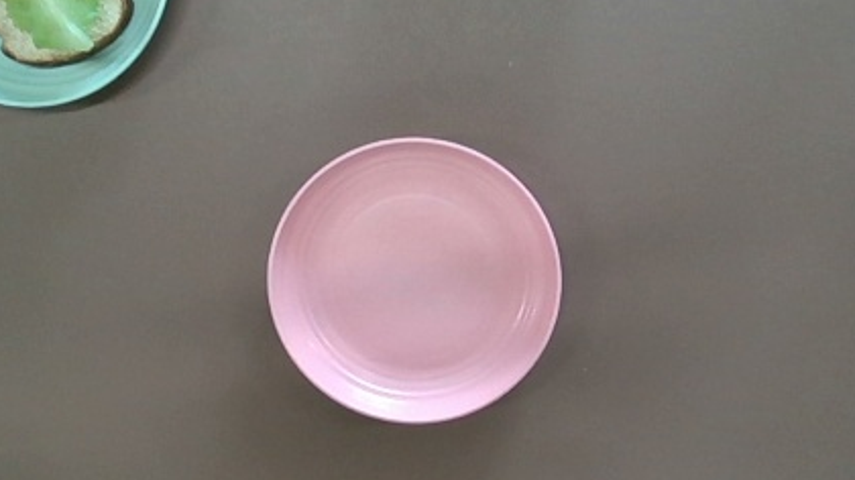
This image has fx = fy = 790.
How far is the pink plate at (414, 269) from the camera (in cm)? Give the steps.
Physical size ≈ 19.6 cm
Opposite edges: (269, 280), (560, 280)
Size in the image = 560 − 269 = 291 px
Depth = focal length × physical size ÷ size in the image = 790 × 19.6 ÷ 291 = 53.2 cm
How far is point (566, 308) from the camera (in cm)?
55.6
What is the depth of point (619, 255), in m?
0.548
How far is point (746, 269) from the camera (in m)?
0.546
